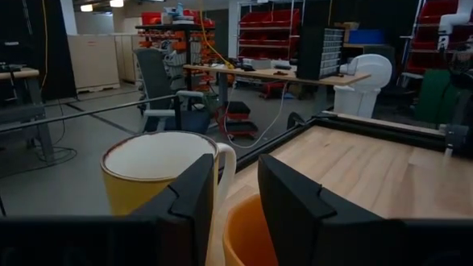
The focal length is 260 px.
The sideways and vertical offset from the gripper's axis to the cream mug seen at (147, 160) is 6.9 cm to the left and 5.0 cm down.
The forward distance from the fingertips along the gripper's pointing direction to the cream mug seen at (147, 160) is 10.2 cm.
